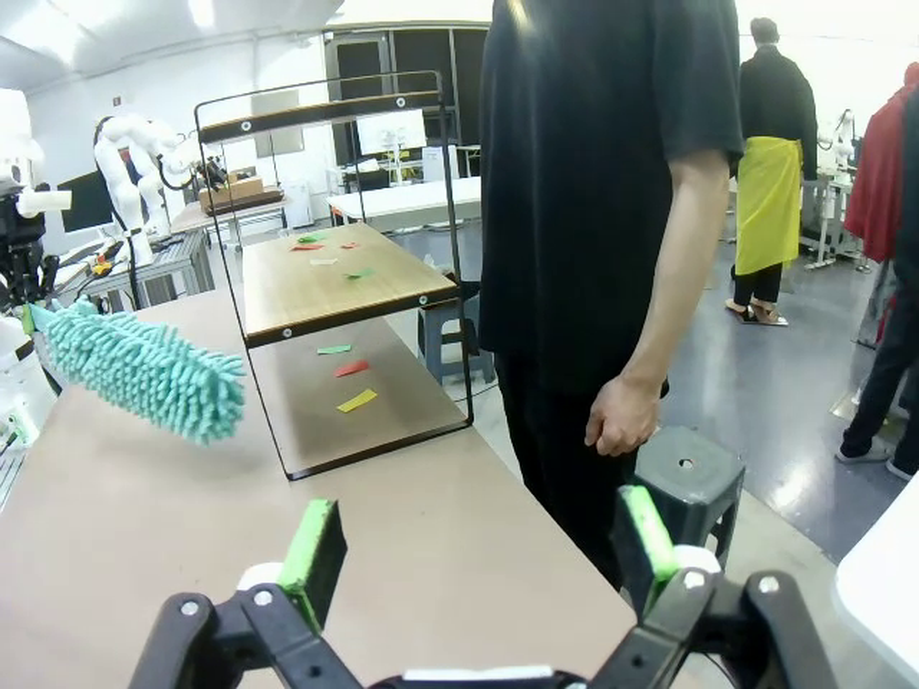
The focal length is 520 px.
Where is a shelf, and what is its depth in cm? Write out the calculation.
Position in the image: (338, 280)
Opposite edges: (243, 298), (413, 256)
Size in pixels = √((413 − 243)² + (298 − 256)²) = 175 px
True size ≈ 20.2 cm
Depth = focal length × true size / size in pixels = 520 × 20.2 / 175 = 60.0 cm
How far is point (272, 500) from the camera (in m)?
0.476
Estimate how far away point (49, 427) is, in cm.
62.3
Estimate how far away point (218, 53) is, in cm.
518.8
